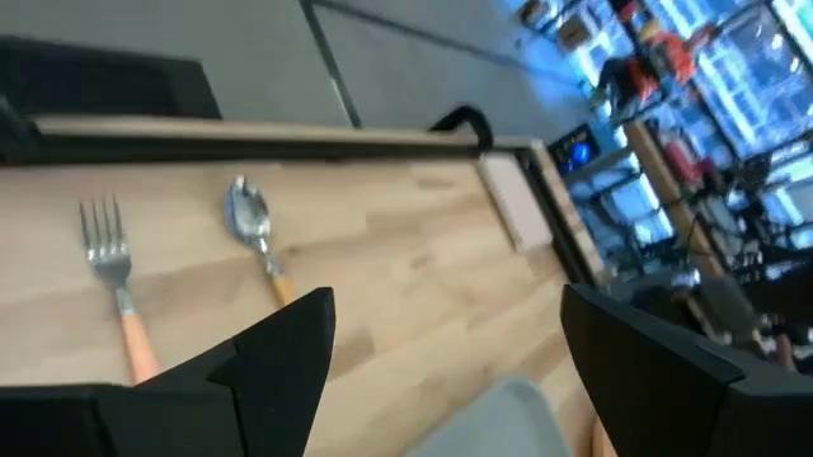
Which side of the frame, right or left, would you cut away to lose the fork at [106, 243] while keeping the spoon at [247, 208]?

Left.

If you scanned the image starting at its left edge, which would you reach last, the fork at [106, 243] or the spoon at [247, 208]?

The spoon.

